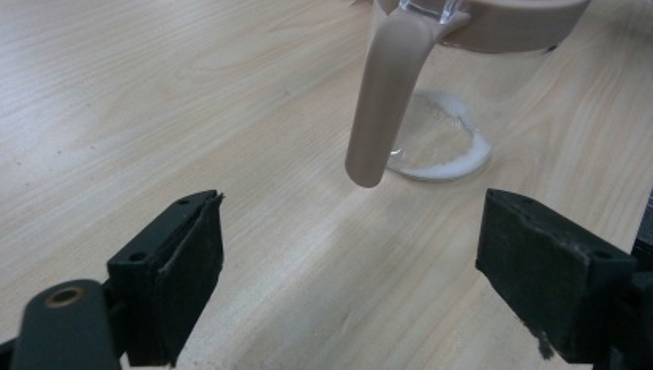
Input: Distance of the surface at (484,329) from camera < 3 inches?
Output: Nope.
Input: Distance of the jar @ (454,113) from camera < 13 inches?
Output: Yep.
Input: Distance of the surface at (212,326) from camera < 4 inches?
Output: Nope.
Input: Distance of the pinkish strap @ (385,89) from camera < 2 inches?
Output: Nope.
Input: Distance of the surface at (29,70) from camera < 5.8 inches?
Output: Nope.
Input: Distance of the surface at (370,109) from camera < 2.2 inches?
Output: Nope.
